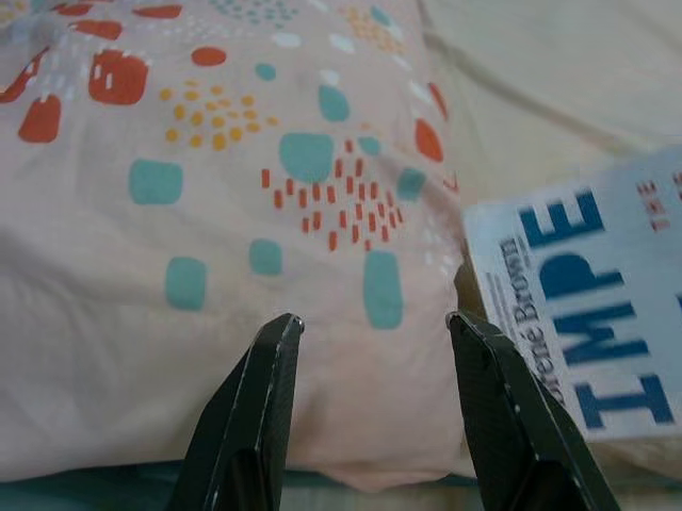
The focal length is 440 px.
From the viewpoint of this photo, the point at [143, 326] is 18 cm away.
Measured in 3D, the distance from the point at [358, 214] to the point at [621, 80] is 39 cm.
The point at [181, 401] appears at a camera distance of 19 cm.
Between the point at [621, 80] and the point at [376, 232], the one closer to the camera is the point at [376, 232].
